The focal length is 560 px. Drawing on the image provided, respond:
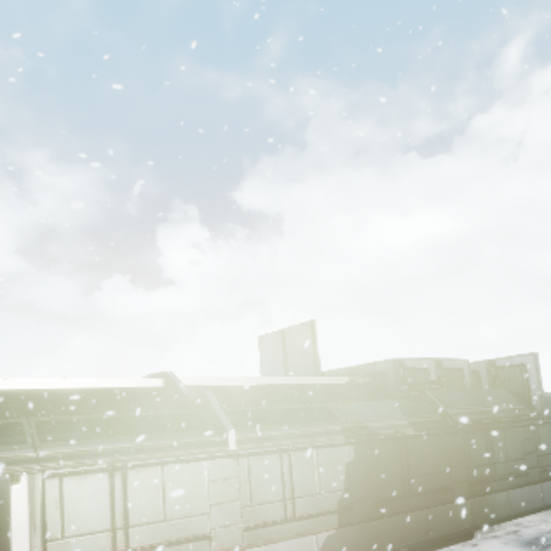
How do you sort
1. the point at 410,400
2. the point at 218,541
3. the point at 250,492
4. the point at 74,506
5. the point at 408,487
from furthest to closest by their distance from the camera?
the point at 410,400 > the point at 408,487 > the point at 250,492 > the point at 218,541 > the point at 74,506

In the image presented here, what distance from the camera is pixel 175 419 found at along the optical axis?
41.3 ft

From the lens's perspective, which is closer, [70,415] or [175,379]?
[70,415]

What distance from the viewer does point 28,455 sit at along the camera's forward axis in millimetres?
8846

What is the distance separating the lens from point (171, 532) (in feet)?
30.6

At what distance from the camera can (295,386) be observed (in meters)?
15.3

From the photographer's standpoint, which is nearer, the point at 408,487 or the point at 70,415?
the point at 70,415

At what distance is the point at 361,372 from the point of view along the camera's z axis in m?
18.0

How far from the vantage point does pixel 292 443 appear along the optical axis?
38.5ft

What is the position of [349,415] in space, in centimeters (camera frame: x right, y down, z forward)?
(184, 366, 1361)

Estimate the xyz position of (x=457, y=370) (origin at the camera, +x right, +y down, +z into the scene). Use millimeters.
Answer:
(6088, 3399, 18469)

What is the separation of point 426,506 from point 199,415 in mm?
7018

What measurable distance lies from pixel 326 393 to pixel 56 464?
8372 millimetres

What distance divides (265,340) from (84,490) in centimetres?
1409

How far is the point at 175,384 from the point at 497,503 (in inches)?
377

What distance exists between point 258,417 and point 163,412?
327 inches

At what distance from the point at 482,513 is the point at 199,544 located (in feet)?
28.3

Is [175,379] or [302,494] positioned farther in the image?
[175,379]

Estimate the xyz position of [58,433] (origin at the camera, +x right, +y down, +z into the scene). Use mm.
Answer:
(-6350, 4762, 15689)

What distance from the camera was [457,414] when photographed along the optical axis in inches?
564

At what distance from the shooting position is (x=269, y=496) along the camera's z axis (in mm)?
10700

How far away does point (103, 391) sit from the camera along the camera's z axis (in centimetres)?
1223

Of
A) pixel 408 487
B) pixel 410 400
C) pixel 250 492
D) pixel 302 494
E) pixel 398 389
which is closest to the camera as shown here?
pixel 250 492
